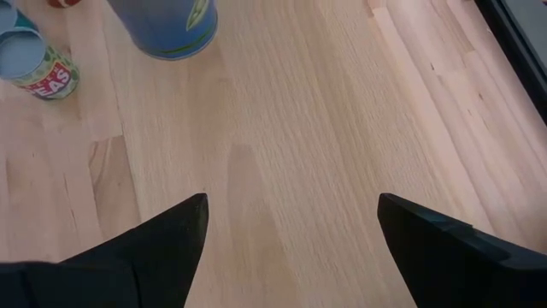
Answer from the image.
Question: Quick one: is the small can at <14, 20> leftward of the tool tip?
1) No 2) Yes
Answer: 2) Yes

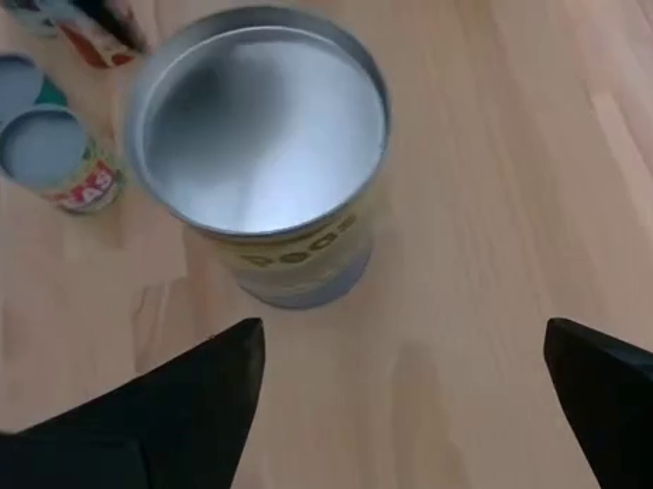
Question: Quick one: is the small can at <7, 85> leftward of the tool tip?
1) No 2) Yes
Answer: 2) Yes

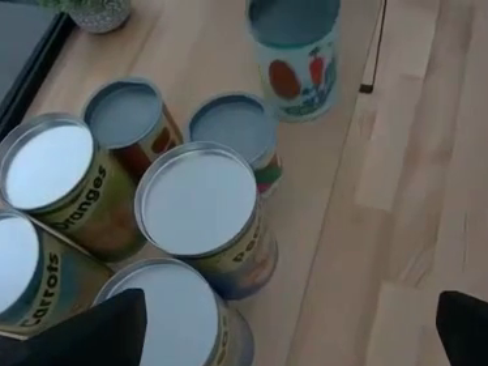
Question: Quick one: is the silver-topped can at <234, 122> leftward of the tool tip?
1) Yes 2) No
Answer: 1) Yes

